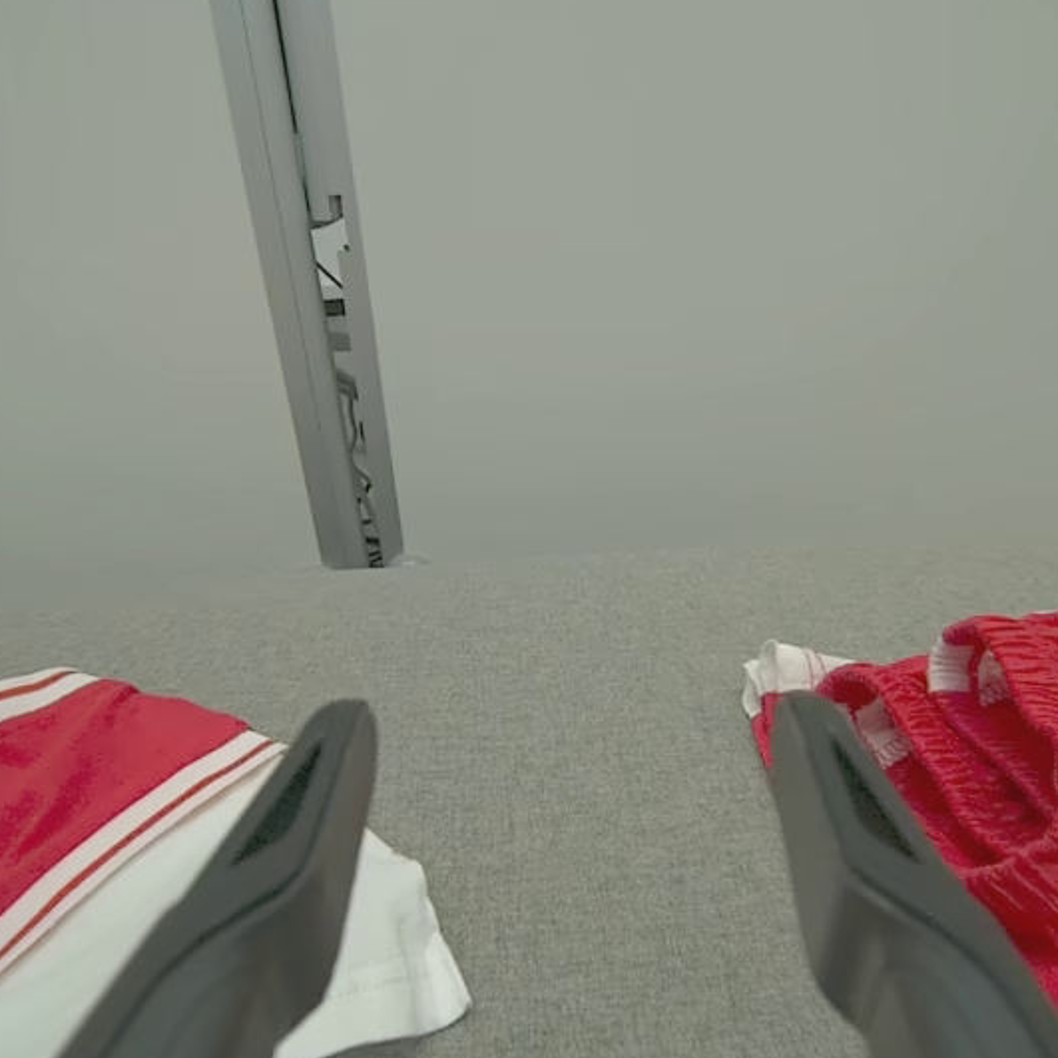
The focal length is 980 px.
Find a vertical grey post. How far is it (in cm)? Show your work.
Pixel: (264, 96)
Opposite edges: (251, 210), (353, 194)
Span in the image = sqrt((353 - 251)^2 + (210 - 194)^2) = 103 px
Real span ≈ 6.8 cm
Depth = focal length * real span / span in the image = 980 * 6.8 / 103 = 64.7 cm
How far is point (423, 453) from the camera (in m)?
0.743
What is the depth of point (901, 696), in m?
0.282
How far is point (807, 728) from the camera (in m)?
0.100
